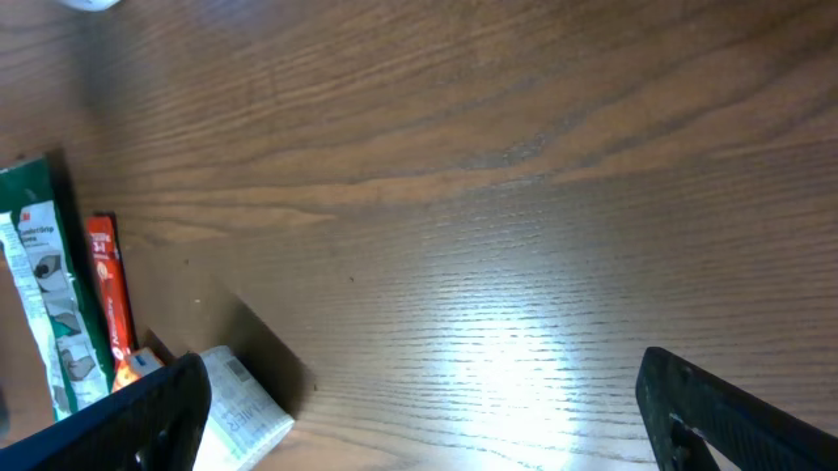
I need to know whether the barcode is less than 0.65 m from the hand's fingertips. Return JSON. -> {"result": true}
